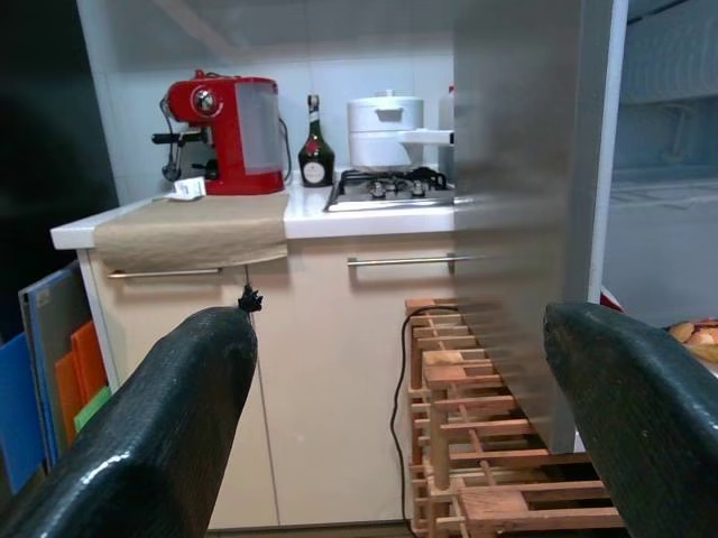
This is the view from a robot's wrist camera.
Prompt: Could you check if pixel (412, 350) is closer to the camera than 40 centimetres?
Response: nope

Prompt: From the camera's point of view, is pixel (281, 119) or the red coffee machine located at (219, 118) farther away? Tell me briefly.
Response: pixel (281, 119)

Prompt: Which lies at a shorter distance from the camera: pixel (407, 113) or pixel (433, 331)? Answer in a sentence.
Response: I'd say pixel (433, 331).

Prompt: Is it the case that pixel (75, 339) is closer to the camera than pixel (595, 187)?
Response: nope

